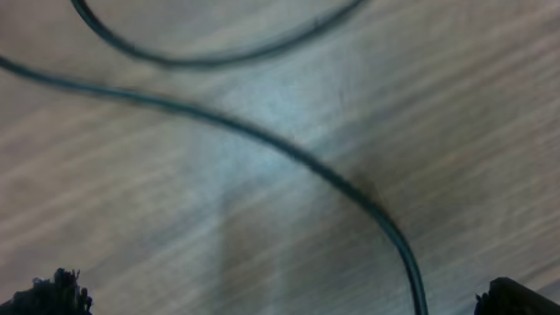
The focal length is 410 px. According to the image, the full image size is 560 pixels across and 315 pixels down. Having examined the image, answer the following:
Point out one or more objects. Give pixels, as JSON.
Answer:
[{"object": "cable", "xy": [316, 164]}]

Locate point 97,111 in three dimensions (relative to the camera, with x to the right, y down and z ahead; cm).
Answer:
(-8.4, -2.1, 18.9)

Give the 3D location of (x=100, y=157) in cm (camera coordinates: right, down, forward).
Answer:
(-8.3, 0.0, 18.9)

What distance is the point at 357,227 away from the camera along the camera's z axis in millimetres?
177

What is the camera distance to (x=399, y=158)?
0.174 meters

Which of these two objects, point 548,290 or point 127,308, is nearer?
point 548,290

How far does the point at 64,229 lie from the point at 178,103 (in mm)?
81

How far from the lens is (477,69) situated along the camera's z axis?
170 millimetres

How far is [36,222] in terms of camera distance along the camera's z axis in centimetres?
19.4

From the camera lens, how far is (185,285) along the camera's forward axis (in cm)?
18.6

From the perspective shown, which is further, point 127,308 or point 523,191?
point 127,308

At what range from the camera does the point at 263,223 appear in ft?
0.595

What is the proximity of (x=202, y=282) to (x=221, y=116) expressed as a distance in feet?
0.248

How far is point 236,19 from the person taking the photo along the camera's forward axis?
181mm

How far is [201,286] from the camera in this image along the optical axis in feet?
0.608

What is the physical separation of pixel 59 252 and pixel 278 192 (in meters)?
0.108

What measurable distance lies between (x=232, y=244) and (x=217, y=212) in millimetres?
16
